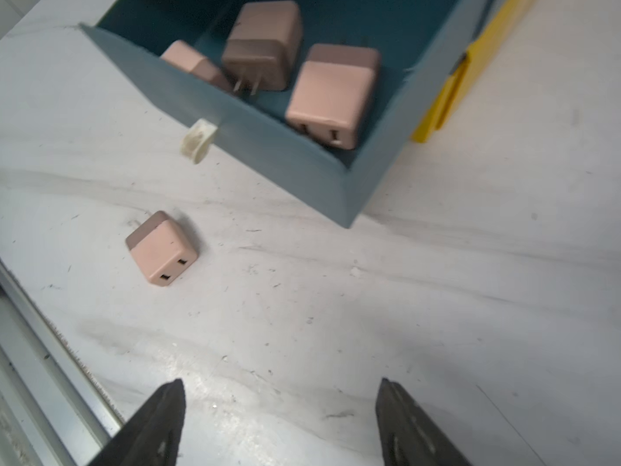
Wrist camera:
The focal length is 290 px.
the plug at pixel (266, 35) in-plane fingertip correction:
0.011 metres left / 0.107 metres up.
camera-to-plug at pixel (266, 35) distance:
0.176 metres.
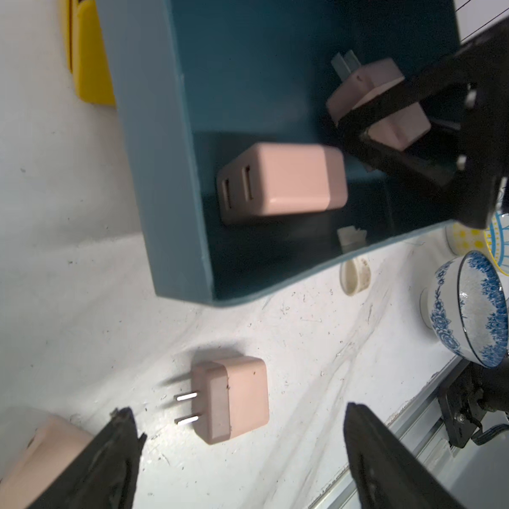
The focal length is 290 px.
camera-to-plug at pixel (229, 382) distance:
0.178 metres.
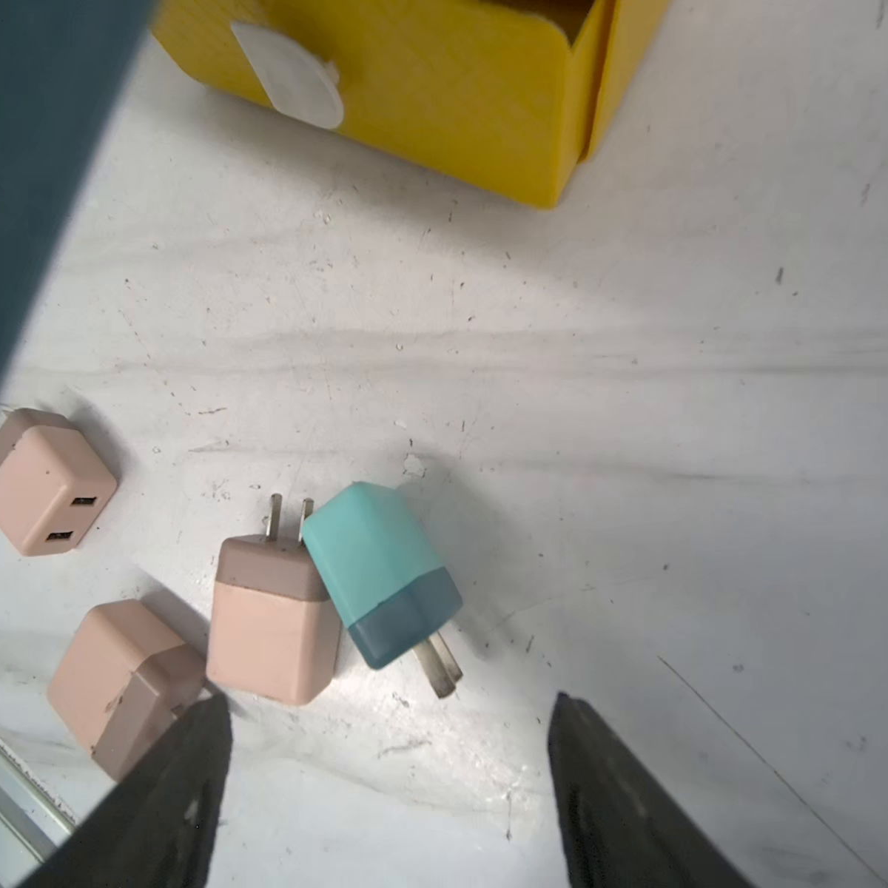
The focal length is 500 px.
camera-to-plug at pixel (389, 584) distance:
0.139 metres.
